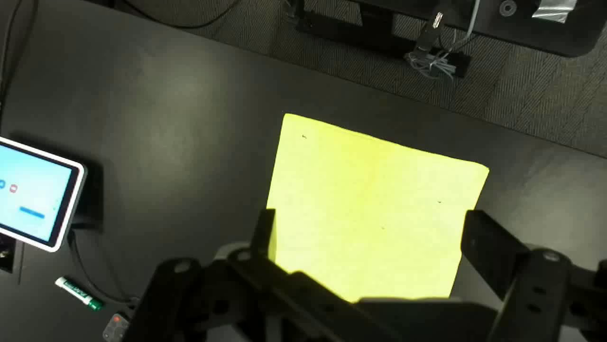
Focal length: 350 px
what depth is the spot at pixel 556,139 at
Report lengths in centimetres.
114.8 centimetres
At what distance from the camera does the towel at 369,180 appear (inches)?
24.9 inches
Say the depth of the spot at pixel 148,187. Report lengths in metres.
0.752 metres
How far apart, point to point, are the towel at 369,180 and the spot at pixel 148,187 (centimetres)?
47.2 centimetres
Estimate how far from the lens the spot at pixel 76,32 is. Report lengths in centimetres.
72.6 centimetres
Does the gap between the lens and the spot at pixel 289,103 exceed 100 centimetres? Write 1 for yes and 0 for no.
0
